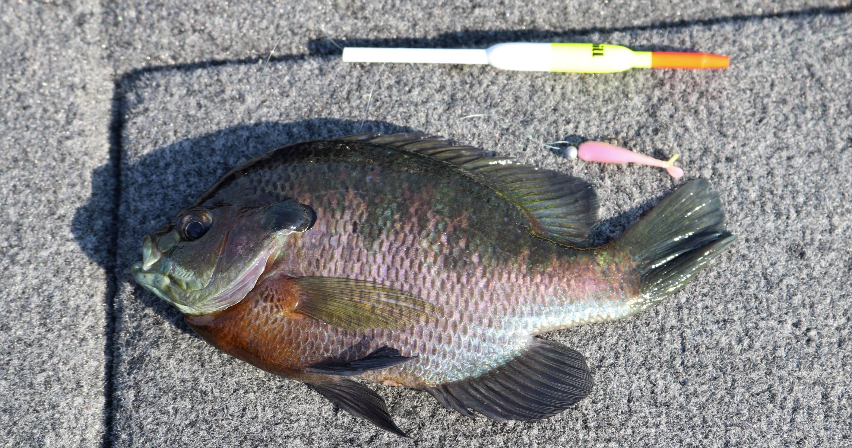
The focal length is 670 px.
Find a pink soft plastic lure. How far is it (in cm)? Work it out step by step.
Location: (624, 157)
Edge pixels: (577, 148), (682, 170)
Span in pixels = √((682 − 577)² + (170 − 148)²) = 107 px
True span ≈ 4.0 cm
Distance = focal length × true span ÷ span in pixels = 670 × 4.0 ÷ 107 = 25.0 cm
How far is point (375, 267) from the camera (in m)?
0.208
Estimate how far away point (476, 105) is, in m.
0.258
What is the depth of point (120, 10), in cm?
27.1
